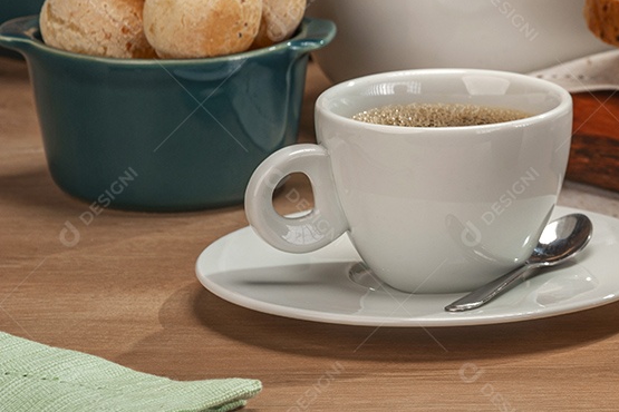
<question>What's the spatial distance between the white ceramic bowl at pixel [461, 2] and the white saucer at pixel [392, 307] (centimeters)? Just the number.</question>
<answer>21.4</answer>
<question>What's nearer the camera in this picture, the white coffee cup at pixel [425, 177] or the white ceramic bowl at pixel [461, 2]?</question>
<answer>white coffee cup</answer>
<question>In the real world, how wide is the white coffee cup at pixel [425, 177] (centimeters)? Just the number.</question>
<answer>7.0</answer>
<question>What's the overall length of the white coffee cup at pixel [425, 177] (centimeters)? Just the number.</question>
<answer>10.3</answer>
